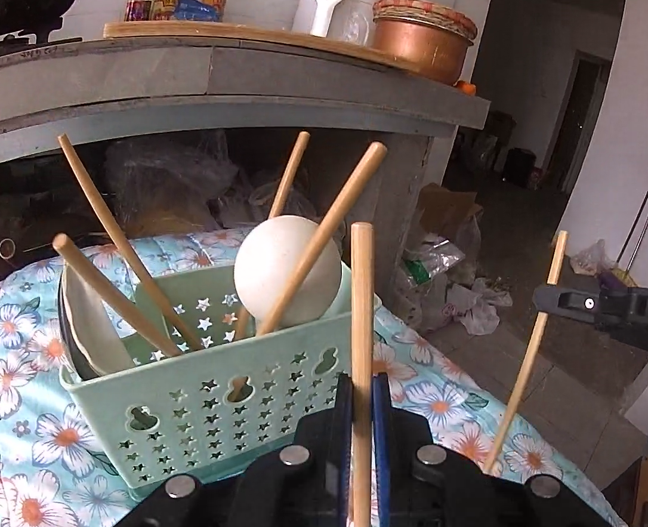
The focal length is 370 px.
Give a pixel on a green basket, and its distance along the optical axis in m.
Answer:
column 218, row 393, 0.18 m
